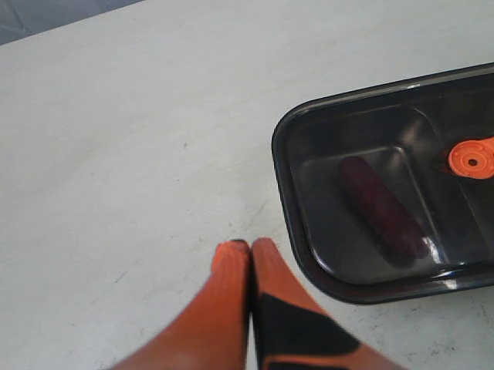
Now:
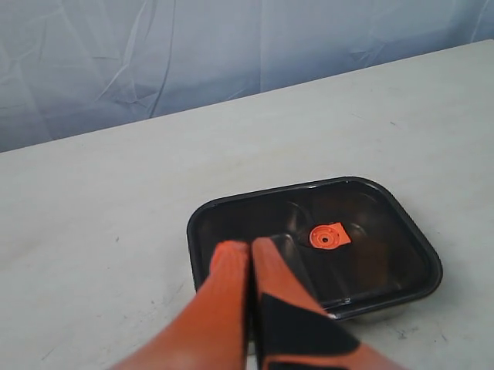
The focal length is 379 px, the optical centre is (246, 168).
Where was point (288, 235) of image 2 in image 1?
[399, 148]
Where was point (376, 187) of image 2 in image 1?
out of view
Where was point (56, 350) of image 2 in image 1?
[130, 272]
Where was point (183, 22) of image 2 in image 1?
out of view
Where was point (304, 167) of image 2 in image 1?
[424, 46]
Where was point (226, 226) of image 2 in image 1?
[320, 138]
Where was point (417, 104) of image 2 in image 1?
out of view
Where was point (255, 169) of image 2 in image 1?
[355, 51]
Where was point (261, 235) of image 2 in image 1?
[363, 147]
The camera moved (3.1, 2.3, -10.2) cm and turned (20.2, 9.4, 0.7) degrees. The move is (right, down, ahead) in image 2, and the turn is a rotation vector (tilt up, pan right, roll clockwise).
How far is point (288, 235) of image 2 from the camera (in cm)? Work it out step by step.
In image 1: (399, 148)
Lens distortion: small
With the camera's turn undone = (399, 148) rotated by (-20.2, -9.4, -0.7) degrees = (336, 281)
Disparity in x = 336 - 288 = 48 px
Pixels from centre = 336 - 246 = 90 px
Depth = (focal length * move right - pixels from centre * move ahead) / disparity = (379 * 3.1 - 90 * (-10.2)) / 48 = (1174.9 - (-918)) / 48 = 2092.9 / 48 = 43.6 cm
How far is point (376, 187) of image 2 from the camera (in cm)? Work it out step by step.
In image 1: out of view, so can't triangulate
Estimated depth: about 41.9 cm
